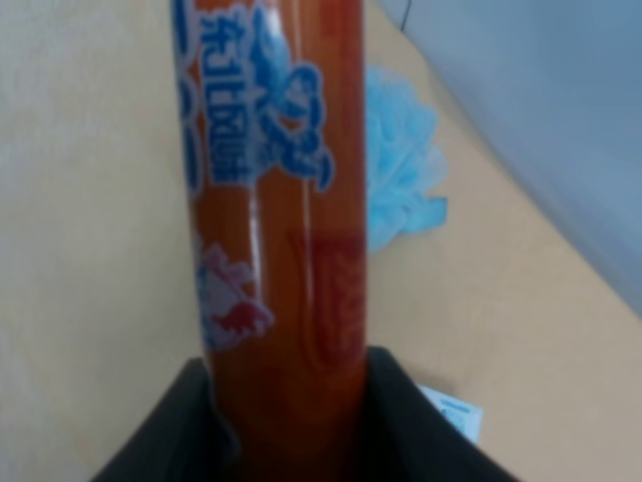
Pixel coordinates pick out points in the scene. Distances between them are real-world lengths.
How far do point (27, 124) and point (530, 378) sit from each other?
1.139 feet

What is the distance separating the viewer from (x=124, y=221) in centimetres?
37.6

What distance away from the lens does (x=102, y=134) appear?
15.40 inches

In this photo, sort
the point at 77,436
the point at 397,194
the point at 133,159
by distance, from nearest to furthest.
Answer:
1. the point at 397,194
2. the point at 77,436
3. the point at 133,159

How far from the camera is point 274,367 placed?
9.7 centimetres

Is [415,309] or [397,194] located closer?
[397,194]

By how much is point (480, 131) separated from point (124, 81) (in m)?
0.247

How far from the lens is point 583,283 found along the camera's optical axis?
0.421m

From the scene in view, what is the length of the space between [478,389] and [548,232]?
133 mm

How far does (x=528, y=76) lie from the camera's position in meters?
0.373

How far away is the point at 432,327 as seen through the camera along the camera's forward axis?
0.386 meters

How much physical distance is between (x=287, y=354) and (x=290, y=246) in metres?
0.017

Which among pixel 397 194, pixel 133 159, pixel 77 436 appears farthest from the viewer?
pixel 133 159

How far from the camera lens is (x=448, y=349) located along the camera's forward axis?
1.248ft

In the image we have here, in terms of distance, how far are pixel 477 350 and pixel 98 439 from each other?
224mm

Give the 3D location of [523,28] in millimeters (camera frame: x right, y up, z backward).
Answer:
(110, 126, -347)

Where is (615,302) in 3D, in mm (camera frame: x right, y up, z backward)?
(194, -33, -418)

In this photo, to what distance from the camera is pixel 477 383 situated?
37.3 centimetres

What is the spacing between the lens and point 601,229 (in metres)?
0.421

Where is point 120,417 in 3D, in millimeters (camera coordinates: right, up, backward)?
(-110, -87, -332)

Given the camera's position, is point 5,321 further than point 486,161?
No

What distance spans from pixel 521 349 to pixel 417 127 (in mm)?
179

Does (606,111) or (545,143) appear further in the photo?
(545,143)
